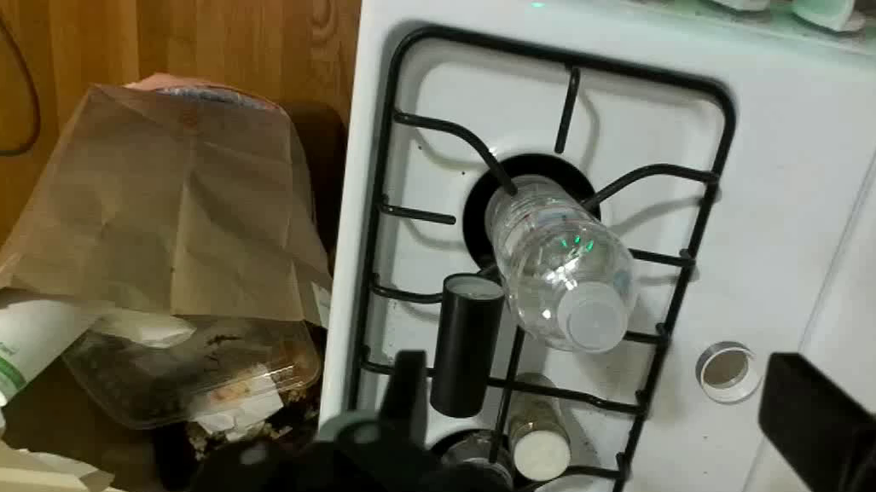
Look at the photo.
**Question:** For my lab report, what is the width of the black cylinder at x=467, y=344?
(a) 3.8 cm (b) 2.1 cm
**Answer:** a

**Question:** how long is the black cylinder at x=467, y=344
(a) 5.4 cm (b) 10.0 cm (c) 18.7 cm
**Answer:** b

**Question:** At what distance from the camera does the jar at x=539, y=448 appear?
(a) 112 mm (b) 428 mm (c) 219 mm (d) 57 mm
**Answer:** b

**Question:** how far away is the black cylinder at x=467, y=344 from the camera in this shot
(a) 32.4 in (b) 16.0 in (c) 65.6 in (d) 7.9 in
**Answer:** b

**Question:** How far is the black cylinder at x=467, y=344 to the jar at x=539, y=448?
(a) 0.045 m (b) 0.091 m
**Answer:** b

